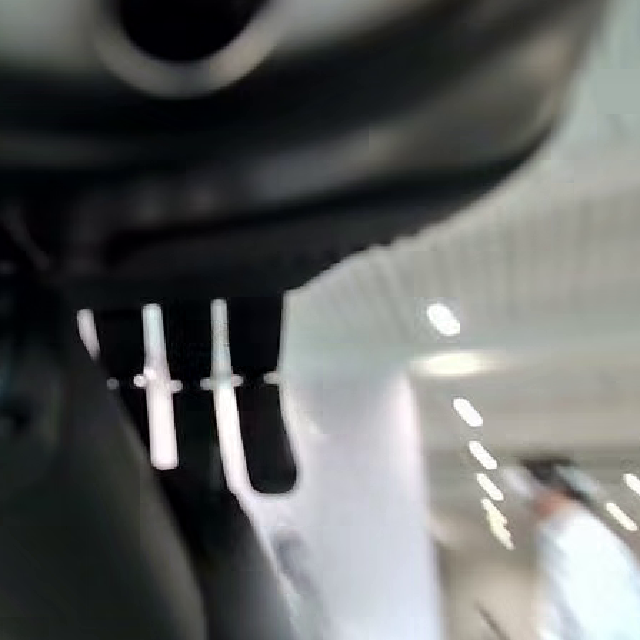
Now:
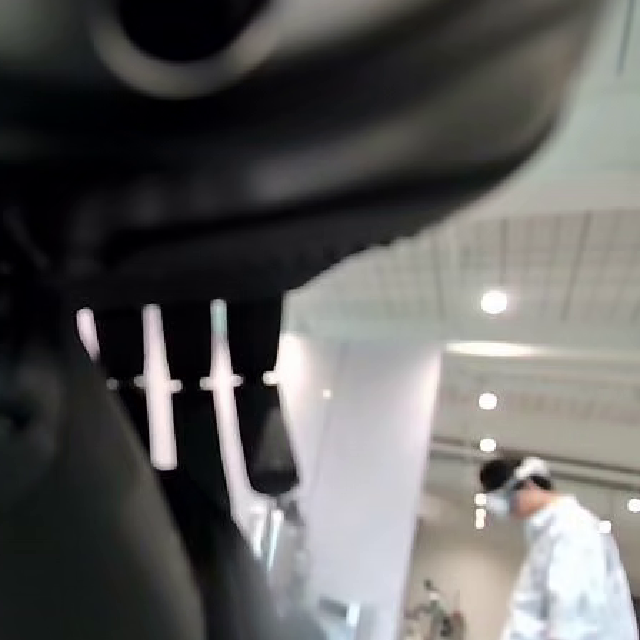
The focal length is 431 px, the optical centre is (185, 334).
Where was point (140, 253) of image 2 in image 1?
on the gripper
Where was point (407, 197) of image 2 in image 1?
on the gripper
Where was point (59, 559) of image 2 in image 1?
on the gripper
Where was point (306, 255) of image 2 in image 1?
on the gripper
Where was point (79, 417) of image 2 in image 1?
on the gripper
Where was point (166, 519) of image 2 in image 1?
on the gripper
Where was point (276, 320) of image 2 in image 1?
on the gripper
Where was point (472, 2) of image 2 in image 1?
on the gripper
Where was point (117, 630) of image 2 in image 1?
on the gripper
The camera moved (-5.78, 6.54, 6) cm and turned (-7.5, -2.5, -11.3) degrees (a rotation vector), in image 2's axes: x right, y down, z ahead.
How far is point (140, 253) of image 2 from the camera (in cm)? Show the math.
Match in image 1: it moves with the camera, so can't triangulate
Depth ≈ 6.1 cm
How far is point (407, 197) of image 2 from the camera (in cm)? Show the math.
Match in image 1: it moves with the camera, so can't triangulate
Depth ≈ 5.7 cm
